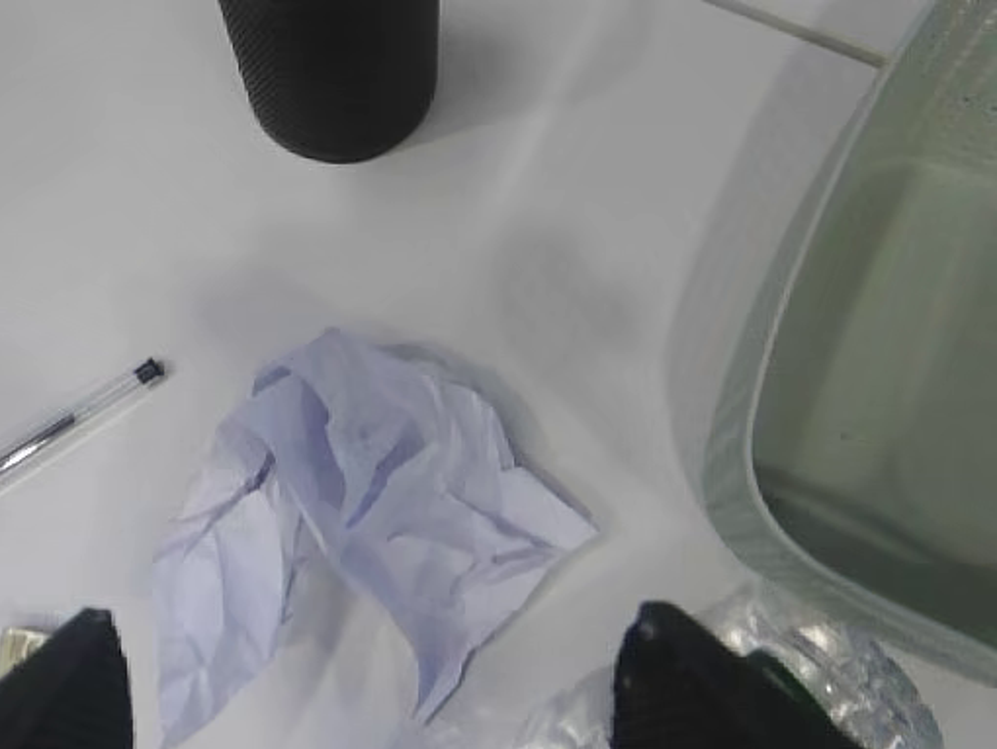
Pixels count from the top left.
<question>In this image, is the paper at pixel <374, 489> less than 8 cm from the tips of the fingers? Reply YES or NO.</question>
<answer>NO.</answer>
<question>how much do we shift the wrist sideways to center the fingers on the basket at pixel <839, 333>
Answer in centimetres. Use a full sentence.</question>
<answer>The lateral shift required before the jaws line up with the basket at pixel <839, 333> is 18.1 cm to the right.</answer>
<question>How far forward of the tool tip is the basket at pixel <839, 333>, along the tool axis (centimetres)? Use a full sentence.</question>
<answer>Only counting the approach direction, the basket at pixel <839, 333> is forward of the fingertip plane by 23.9 cm.</answer>
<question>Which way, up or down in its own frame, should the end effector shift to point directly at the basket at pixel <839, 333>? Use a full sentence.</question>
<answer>To aim directly at the basket at pixel <839, 333>, the end effector must shift, in its own frame, down.</answer>
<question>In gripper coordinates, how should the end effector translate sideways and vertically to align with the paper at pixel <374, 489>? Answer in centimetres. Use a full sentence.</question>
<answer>Aligning the claw with the paper at pixel <374, 489> in gripper coordinates takes 0.6 cm to the right and 6.7 cm down.</answer>
